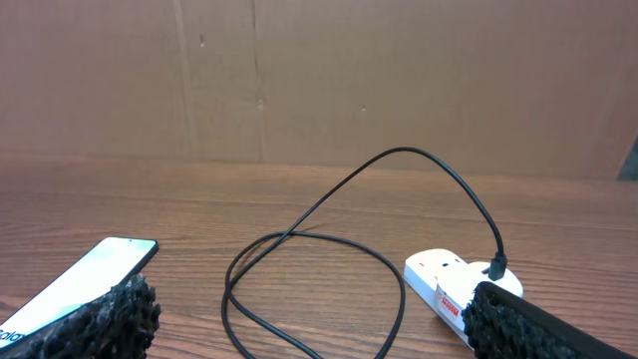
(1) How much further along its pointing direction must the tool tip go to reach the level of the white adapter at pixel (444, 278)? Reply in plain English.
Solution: Depth-wise, along the approach, the white adapter at pixel (444, 278) lies in front of the fingers by 0.156 metres.
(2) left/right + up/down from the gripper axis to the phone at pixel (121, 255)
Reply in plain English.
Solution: In the gripper frame, pointing the fingers straight at the phone at pixel (121, 255) calls for a shift of 0.230 metres left and 0.168 metres down.
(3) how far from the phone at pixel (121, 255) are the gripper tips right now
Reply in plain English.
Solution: Right now, the phone at pixel (121, 255) is 0.367 metres from the gripper tips.
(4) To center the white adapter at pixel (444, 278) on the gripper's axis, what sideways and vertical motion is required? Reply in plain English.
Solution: In the gripper's own frame, pointing the fingers straight at the white adapter at pixel (444, 278) calls for a shift of 0.115 metres right and 0.132 metres down.
